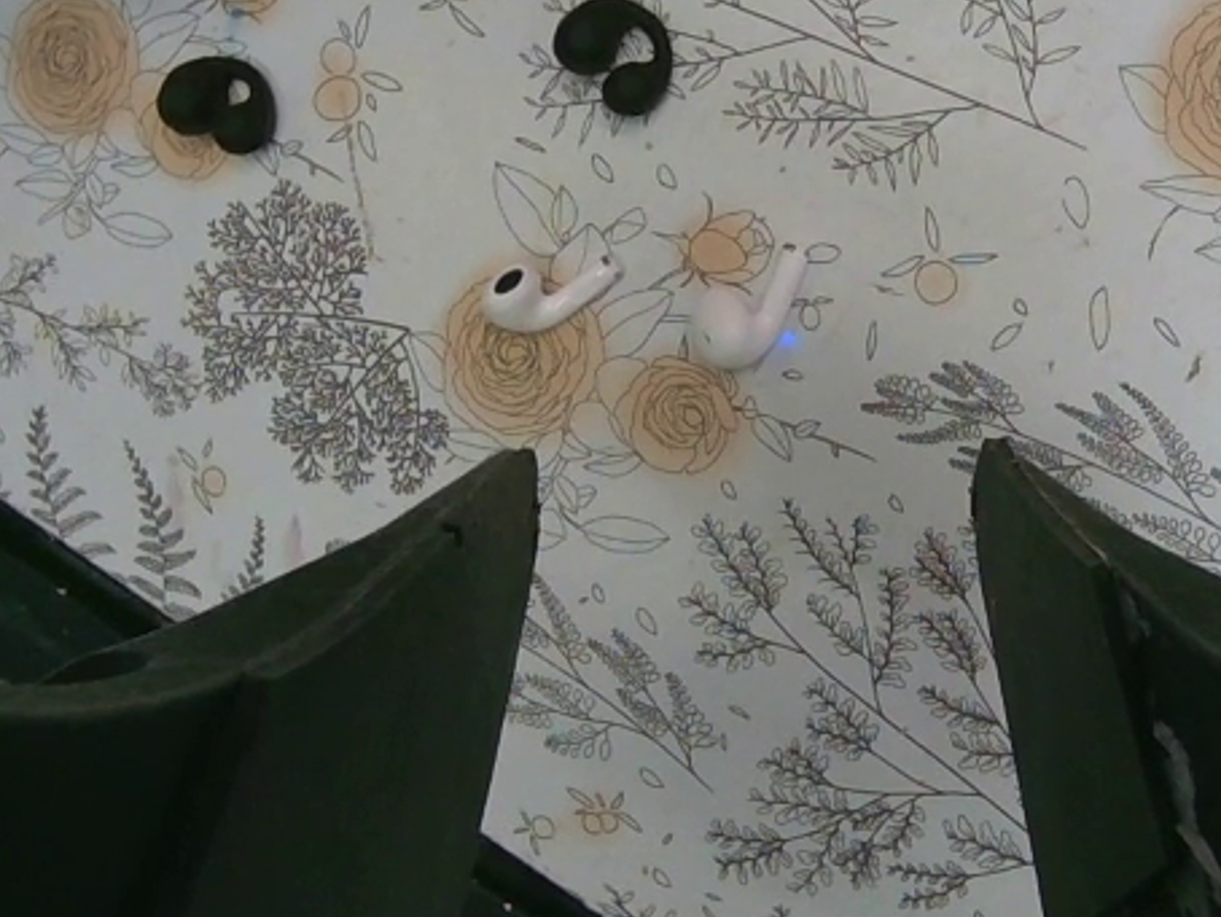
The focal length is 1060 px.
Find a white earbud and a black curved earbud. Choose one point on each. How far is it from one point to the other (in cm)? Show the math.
White earbud: pixel (730, 337), depth ~ 22.6 cm
Black curved earbud: pixel (593, 30), depth ~ 23.1 cm
Difference in the image plane ~ 7.4 cm
Depth difference = 23.1 - 22.6 = 0.5 cm
Straight-line distance = sqrt(difference in the image plane**2 + depth difference**2) = sqrt(7.4**2 + 0.5**2) = 7.4 cm
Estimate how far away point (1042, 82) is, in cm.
22.2
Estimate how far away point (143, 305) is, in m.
0.27
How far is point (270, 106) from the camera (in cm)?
25.8
